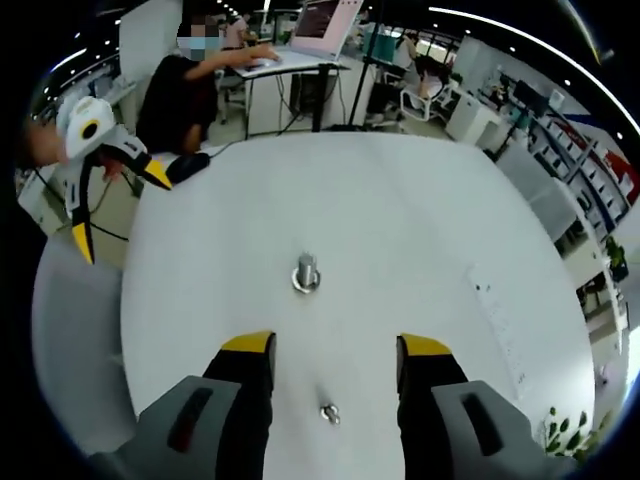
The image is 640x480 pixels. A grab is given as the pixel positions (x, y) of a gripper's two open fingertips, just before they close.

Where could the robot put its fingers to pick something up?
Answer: [[292, 289], [316, 256]]

